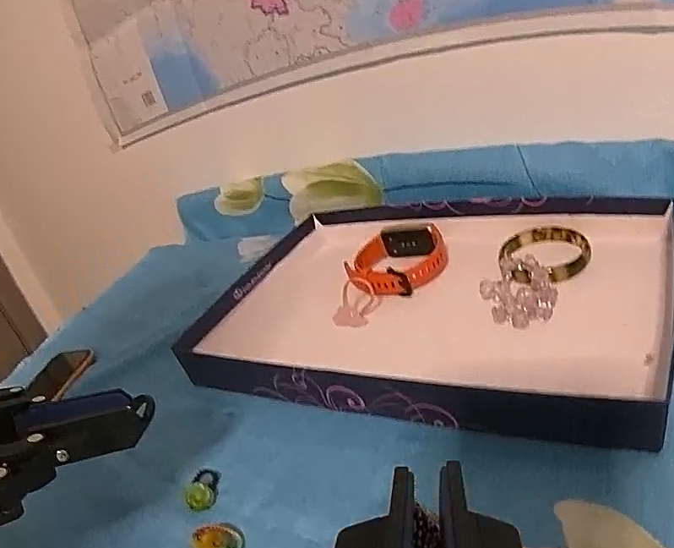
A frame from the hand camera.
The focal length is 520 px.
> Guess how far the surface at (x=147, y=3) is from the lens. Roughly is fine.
55 centimeters, roughly.
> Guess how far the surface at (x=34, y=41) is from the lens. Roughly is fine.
72 centimeters, roughly.
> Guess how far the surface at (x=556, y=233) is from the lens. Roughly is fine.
34 centimeters, roughly.
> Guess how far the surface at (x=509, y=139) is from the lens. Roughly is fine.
42 centimeters, roughly.
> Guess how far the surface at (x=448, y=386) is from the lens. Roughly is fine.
21 centimeters, roughly.
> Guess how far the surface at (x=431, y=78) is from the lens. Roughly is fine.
43 centimeters, roughly.
